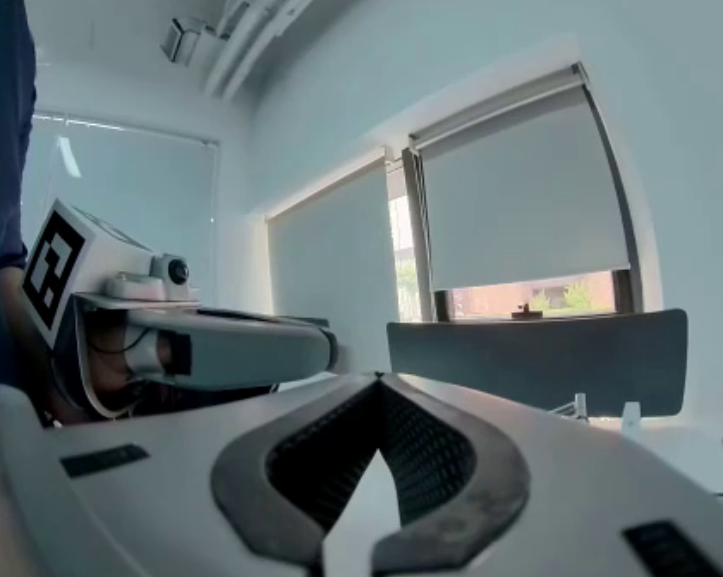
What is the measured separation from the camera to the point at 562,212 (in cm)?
67.6

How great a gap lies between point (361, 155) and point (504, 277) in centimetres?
87.2

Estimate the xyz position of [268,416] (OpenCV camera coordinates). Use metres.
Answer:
(-0.032, 0.044, 0.084)

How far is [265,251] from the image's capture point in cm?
205.6

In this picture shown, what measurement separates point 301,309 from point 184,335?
1614 mm

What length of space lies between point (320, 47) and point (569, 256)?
1804mm

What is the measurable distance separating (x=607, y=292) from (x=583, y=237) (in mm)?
235

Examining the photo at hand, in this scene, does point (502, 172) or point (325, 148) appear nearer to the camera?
point (502, 172)

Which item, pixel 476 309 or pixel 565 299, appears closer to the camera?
pixel 565 299

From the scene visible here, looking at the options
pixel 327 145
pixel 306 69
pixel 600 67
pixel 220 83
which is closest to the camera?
pixel 600 67

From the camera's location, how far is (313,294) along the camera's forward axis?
158.1 centimetres

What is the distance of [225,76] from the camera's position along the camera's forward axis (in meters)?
1.638

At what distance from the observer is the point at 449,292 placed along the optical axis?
111.3 centimetres

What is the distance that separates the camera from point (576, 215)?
64.7 centimetres

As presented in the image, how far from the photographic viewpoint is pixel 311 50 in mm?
1295

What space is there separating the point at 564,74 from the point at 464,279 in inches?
33.24

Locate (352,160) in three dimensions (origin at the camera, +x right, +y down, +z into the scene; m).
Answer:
(-0.052, -0.647, 1.217)

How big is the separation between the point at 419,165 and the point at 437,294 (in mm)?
574

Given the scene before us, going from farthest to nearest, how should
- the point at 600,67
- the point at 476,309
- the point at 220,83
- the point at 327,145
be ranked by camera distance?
the point at 220,83, the point at 327,145, the point at 476,309, the point at 600,67

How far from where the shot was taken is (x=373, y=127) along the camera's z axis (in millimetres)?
949

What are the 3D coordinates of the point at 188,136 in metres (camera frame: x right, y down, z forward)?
(-1.408, -1.146, 1.653)

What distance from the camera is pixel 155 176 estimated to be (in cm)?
156.1

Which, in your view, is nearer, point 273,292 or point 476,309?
point 476,309
